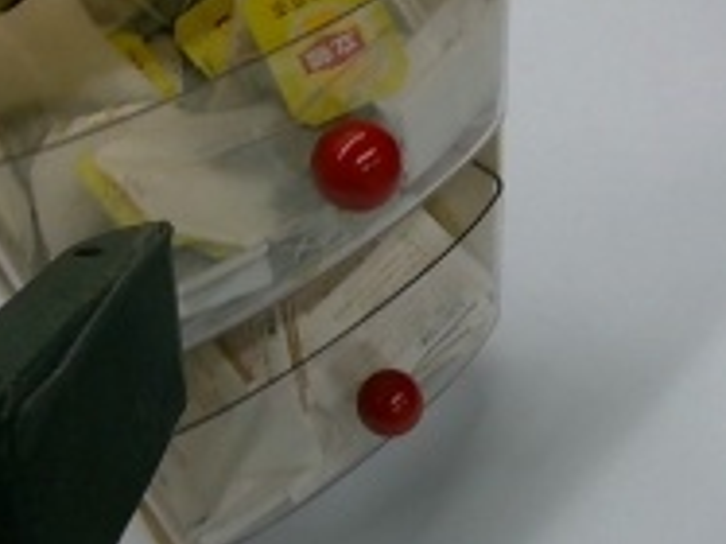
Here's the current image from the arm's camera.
Question: So which is further, the surface at (409, 507) or the red knob near (386, 402)? Answer in JSON.
Answer: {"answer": "surface at (409, 507)"}

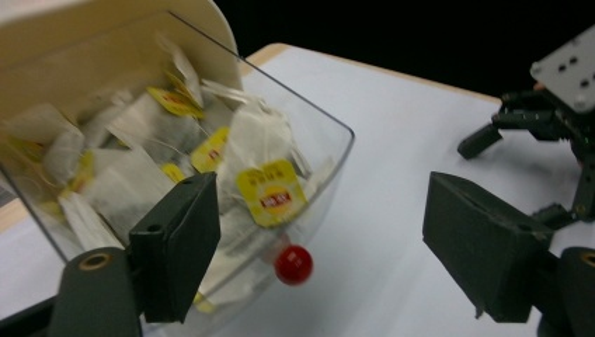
Question: So which is further, the surface at (442, 157) or the surface at (100, 180)? Answer in JSON.
Answer: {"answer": "surface at (442, 157)"}

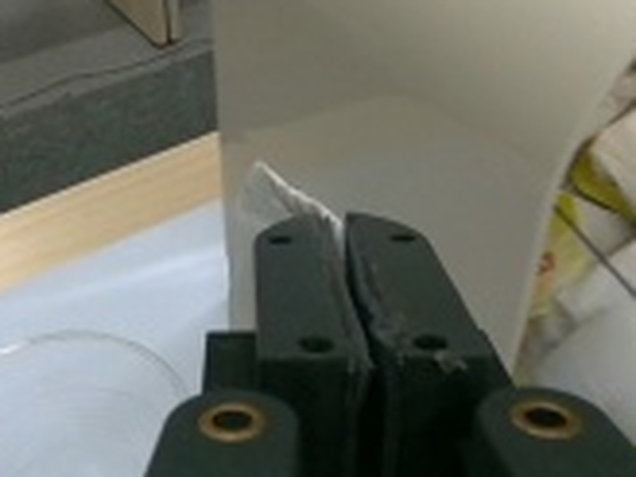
Question: So which is further, the surface at (1, 300) or the surface at (358, 56)? Answer in JSON.
Answer: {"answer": "surface at (1, 300)"}

